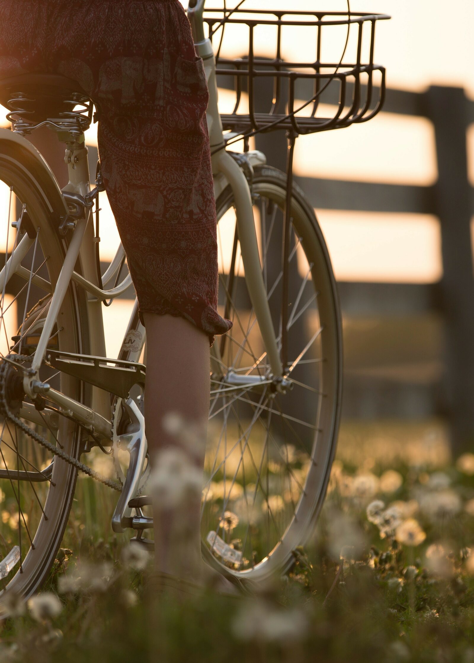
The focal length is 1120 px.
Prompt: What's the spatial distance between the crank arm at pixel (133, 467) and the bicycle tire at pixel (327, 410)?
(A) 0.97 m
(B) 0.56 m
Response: (B)

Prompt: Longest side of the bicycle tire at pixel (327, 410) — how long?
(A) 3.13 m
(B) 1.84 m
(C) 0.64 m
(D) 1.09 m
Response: (C)

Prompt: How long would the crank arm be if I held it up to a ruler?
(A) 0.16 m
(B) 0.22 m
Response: (A)

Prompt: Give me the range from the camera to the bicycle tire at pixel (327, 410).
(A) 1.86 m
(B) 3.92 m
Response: (A)

